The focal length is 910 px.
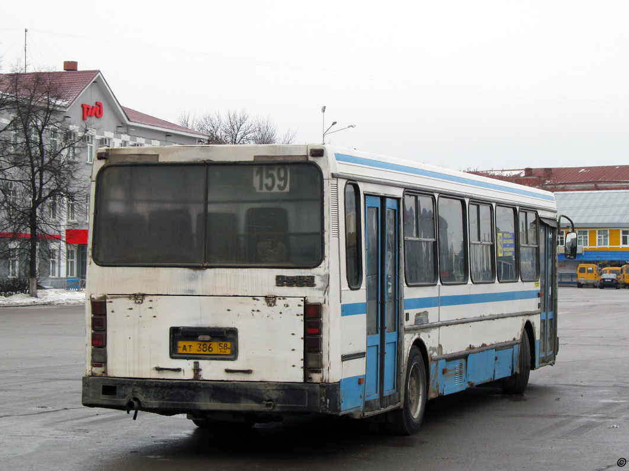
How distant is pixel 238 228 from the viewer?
7.77m

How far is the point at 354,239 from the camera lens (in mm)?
7918

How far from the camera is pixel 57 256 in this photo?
50.9m

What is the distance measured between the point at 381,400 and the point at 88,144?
171 ft

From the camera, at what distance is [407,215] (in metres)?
9.10

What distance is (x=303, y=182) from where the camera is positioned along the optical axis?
7650mm

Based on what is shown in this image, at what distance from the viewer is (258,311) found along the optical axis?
24.7 feet

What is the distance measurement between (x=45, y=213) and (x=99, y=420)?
34952 mm

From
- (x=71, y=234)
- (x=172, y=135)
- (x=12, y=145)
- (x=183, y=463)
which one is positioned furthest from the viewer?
(x=172, y=135)

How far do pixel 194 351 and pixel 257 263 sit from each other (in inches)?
35.8

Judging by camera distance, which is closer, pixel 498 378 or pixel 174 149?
pixel 174 149

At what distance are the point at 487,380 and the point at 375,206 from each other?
384 centimetres

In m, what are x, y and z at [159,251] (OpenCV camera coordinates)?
(-1.35, 0.14, 7.93)

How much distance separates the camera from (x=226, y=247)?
25.5ft

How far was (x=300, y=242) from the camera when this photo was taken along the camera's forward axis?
7.57m

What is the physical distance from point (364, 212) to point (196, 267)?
1.56m

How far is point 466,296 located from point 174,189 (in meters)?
4.08

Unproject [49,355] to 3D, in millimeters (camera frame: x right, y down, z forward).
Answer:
(-5080, 2309, 17507)

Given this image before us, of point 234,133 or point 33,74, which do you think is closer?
point 33,74

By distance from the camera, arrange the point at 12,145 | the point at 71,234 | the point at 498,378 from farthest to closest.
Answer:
the point at 71,234
the point at 12,145
the point at 498,378

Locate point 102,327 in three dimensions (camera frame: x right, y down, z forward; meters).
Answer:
(-1.84, 0.80, 7.90)

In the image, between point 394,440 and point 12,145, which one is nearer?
point 394,440

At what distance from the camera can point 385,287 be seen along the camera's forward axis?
334 inches
